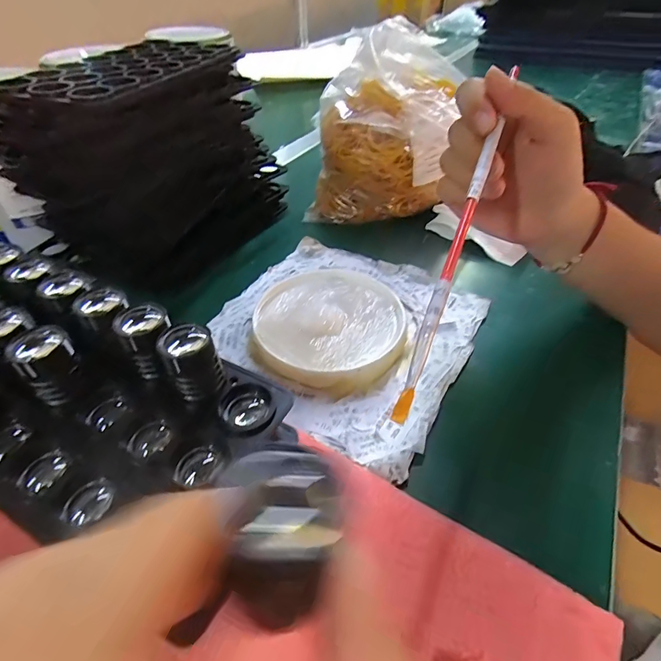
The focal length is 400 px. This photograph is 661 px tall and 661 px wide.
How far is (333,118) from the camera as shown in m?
0.410

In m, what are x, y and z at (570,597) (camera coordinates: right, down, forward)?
(0.113, 0.125, 0.190)

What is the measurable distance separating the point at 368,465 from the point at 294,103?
944 mm

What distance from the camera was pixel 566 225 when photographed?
275 millimetres

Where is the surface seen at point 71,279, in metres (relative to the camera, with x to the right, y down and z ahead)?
(-0.130, -0.026, 0.204)

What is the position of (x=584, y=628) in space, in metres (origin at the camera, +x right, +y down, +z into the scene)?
(0.114, 0.134, 0.181)

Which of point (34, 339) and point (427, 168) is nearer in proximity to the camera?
point (34, 339)

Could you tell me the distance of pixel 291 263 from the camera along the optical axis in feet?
1.318

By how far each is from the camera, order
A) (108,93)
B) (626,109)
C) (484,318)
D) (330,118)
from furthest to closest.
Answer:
(626,109), (330,118), (484,318), (108,93)

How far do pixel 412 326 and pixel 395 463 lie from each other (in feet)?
0.429

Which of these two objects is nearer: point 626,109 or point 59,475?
point 59,475

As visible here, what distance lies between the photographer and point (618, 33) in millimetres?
964

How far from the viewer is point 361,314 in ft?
1.092

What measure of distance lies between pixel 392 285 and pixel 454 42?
154.5cm

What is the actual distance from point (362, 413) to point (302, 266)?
177 mm

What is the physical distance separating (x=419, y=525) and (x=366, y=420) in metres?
0.073

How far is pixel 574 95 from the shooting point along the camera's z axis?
83.3 cm

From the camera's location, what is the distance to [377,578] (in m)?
0.199

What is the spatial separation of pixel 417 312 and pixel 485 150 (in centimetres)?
15.7

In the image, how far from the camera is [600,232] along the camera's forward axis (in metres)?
0.290

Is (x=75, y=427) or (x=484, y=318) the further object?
(x=484, y=318)

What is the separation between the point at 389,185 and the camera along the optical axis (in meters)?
0.421

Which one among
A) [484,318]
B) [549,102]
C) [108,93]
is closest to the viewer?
[549,102]
